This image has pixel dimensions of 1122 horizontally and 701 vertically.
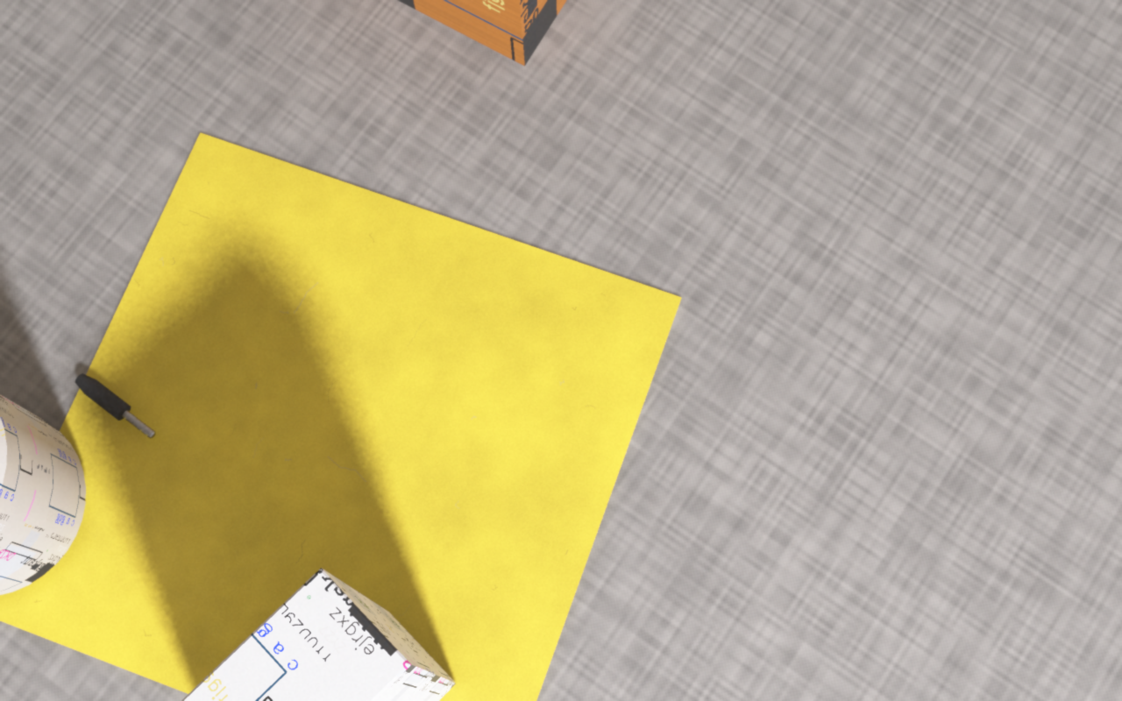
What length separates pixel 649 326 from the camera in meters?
0.652

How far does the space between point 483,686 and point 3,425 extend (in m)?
0.229

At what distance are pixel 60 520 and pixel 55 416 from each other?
6.4 centimetres

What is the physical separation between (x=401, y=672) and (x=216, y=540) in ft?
0.695

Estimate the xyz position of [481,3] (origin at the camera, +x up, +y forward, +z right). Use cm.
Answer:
(16.3, 65.2, -3.7)

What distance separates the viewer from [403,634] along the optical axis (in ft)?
1.841

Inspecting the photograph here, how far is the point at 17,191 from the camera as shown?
67.6 cm

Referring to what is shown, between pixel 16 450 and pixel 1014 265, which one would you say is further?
pixel 1014 265

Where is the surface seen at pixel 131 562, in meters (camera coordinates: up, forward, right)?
(-0.096, 0.625, -0.194)

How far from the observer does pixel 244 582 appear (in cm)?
62.2

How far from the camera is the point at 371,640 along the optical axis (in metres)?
0.447

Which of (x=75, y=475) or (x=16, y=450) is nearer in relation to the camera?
(x=16, y=450)

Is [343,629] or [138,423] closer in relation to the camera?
[343,629]

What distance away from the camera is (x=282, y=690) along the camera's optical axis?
0.443 metres

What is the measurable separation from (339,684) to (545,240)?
0.923ft

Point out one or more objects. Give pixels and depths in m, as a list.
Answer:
- plug (110, 402): 0.636 m

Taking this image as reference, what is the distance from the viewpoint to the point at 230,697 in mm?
442

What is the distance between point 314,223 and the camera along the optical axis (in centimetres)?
66.8
